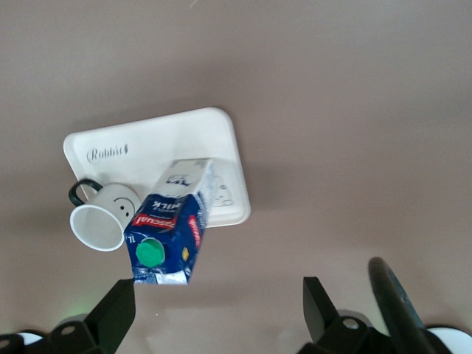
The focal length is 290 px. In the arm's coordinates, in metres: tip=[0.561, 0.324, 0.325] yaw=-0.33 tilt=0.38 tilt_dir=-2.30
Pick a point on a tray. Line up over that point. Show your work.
Tray: at (184, 136)
Spot straight below the gripper: (259, 123)
Gap right in the image ~ -0.124 m
Gap up in the image ~ -0.024 m
Image right, in the arm's axes = (cos(yaw), sin(yaw)) = (cos(-0.33), sin(-0.33)) = (0.946, -0.324)
Image up, in the arm's axes = (-sin(yaw), cos(yaw)) = (0.324, 0.946)
Move = gap right * image right + gap up * image up = -0.124 * (0.946, -0.324) + (-0.024) * (0.324, 0.946) = (-0.125, 0.017) m
New position = tip + move = (0.561, 0.324) + (-0.125, 0.017) = (0.436, 0.341) m
Length of the move = sqrt((-0.125)**2 + 0.017**2) = 0.126 m
Lined up already (within 0.02 m)? 0.126 >= 0.02, so no
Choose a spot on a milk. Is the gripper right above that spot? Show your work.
Milk: at (173, 228)
Spot straight below the gripper: (259, 123)
Gap right in the image ~ -0.081 m
Gap up in the image ~ -0.068 m
Image right, in the arm's axes = (cos(yaw), sin(yaw)) = (cos(-0.33), sin(-0.33)) = (0.946, -0.324)
Image up, in the arm's axes = (-sin(yaw), cos(yaw)) = (0.324, 0.946)
Move = gap right * image right + gap up * image up = -0.081 * (0.946, -0.324) + (-0.068) * (0.324, 0.946) = (-0.099, -0.038) m
New position = tip + move = (0.561, 0.324) + (-0.099, -0.038) = (0.462, 0.286) m
Length of the move = sqrt((-0.099)**2 + (-0.038)**2) = 0.106 m
Lined up (within 0.02 m)? 0.106 >= 0.02, so no
